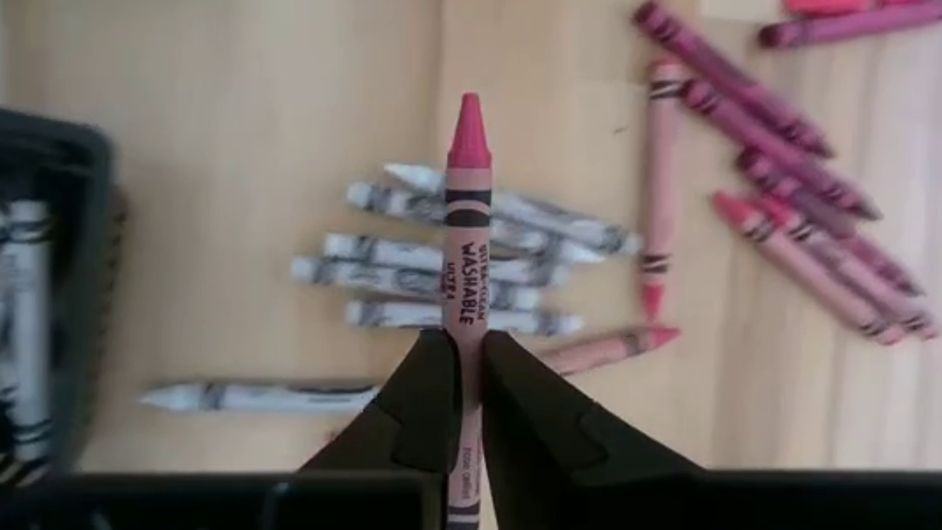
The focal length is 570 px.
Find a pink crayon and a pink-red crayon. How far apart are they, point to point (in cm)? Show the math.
Pink crayon: pixel (706, 100), depth ≈ 19.9 cm
Pink-red crayon: pixel (655, 20), depth ≈ 19.6 cm
Difference in the image plane ≈ 3.3 cm
Depth difference = 19.9 − 19.6 = 0.3 cm
Distance = √(difference in the image plane² + depth difference²) = √(3.3² + 0.3²) = 3.3 cm
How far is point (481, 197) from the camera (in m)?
0.100
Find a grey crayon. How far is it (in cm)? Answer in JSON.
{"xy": [409, 283], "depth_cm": 18.8}
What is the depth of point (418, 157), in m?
0.193
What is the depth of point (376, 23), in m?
0.190
